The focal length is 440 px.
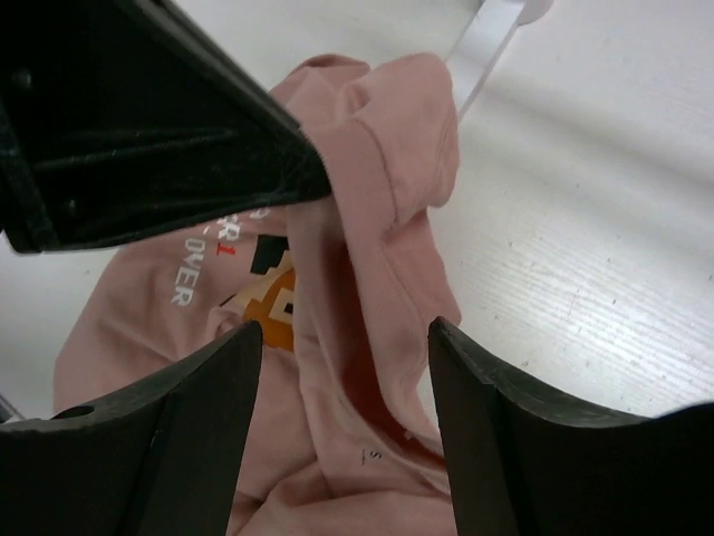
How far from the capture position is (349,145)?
0.135 metres

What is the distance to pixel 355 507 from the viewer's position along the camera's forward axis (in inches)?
10.11

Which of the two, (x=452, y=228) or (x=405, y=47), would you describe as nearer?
(x=452, y=228)

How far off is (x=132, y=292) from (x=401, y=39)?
0.954 feet

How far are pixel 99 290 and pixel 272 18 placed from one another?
288mm

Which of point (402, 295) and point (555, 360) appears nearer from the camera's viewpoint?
point (402, 295)

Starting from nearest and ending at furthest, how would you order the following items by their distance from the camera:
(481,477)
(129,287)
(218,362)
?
(481,477)
(218,362)
(129,287)

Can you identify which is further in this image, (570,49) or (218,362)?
(570,49)

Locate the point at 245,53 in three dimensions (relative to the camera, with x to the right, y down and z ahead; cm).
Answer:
(-10.3, -19.8, 39.7)

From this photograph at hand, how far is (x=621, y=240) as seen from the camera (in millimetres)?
296

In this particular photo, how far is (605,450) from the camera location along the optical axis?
4.4 centimetres

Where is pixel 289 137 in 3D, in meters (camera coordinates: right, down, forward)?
(-0.020, -0.038, 0.126)

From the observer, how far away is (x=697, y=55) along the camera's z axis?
32.0cm

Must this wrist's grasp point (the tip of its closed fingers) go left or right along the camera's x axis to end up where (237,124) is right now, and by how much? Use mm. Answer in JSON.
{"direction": "left", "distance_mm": 28}

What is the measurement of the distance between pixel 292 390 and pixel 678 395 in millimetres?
237

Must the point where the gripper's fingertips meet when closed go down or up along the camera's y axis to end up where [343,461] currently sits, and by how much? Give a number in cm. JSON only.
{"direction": "down", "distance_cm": 9.7}

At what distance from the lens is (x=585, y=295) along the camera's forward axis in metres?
0.291

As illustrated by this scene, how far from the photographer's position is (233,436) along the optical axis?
0.111 meters

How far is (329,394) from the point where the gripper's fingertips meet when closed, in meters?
0.134

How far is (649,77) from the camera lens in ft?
1.056

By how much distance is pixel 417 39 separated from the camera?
0.368 metres

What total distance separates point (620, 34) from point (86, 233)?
1.283 feet

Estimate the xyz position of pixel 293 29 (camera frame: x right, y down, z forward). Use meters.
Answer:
(-0.059, -0.218, 0.395)

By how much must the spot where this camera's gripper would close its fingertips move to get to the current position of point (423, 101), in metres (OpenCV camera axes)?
(0.028, -0.080, 0.007)

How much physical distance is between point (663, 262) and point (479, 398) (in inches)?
10.69

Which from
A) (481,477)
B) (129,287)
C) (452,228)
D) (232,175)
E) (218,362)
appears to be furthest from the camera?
(452,228)

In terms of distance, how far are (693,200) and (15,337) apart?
529mm
